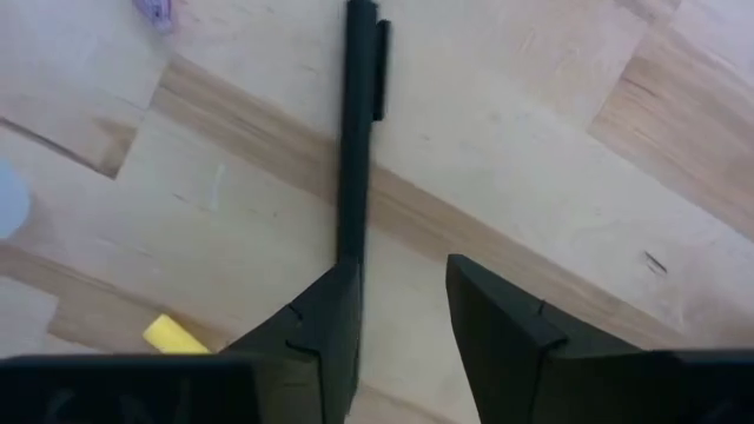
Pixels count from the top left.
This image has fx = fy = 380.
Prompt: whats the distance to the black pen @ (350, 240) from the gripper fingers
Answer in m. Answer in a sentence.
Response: Distance is 0.029 m.

